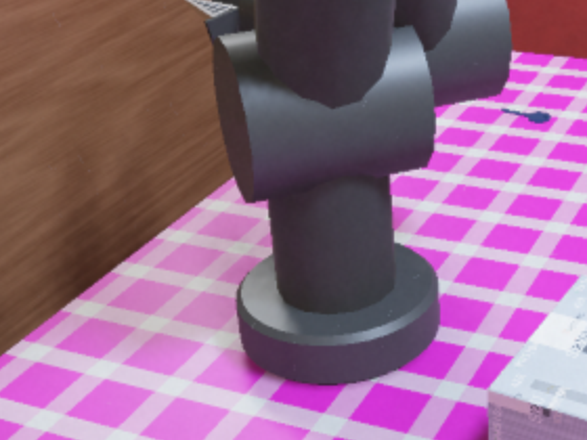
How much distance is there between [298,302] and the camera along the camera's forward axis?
67.5 cm

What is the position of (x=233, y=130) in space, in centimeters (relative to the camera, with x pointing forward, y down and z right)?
(63.7, -5.1, -3.3)

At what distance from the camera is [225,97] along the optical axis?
2.107 feet

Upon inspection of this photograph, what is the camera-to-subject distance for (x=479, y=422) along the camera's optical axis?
2.030 ft

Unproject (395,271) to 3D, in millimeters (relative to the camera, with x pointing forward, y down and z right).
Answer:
(694, 32, 64)

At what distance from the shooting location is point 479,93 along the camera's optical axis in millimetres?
683

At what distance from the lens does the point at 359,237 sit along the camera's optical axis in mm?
648

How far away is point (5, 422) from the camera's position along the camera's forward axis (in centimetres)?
67.1

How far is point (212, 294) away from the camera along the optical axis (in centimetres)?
77.1

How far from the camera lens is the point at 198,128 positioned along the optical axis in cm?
134.6

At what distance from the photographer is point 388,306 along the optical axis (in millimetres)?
669
